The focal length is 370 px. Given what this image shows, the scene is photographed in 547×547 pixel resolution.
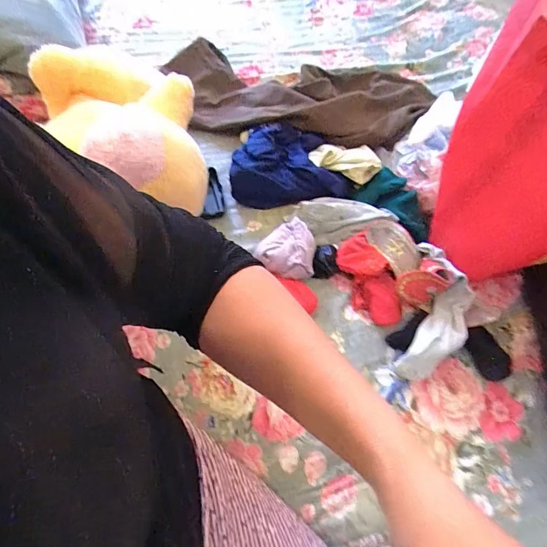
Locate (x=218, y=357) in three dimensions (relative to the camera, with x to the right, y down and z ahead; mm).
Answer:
(-43, 65, 288)

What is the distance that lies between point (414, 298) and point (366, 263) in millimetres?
83

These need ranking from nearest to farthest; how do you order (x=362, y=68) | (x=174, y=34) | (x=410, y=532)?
(x=410, y=532), (x=362, y=68), (x=174, y=34)

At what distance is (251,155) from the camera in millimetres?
613

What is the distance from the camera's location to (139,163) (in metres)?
0.410

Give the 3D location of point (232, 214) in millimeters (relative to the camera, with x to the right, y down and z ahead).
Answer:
(-71, -103, 642)

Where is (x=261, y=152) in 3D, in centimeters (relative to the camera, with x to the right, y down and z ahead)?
(-2.0, -20.1, 61.2)

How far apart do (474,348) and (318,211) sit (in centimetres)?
29.9

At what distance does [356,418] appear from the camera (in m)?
0.232

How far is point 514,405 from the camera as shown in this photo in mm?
485

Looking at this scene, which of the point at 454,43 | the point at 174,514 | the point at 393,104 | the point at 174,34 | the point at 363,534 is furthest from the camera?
the point at 174,34

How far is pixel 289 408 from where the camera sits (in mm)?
268

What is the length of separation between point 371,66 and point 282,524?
2.927 ft

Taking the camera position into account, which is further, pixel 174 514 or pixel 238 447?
pixel 238 447

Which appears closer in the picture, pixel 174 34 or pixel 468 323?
pixel 468 323

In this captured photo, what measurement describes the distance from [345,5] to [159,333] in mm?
1018

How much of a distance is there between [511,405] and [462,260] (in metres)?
0.206

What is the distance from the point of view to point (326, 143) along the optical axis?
2.073 feet

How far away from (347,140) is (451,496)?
1.872ft

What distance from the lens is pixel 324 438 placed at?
255 millimetres

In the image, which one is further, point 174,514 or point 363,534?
point 363,534

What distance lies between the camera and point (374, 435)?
0.226 m

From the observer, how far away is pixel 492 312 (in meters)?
0.508
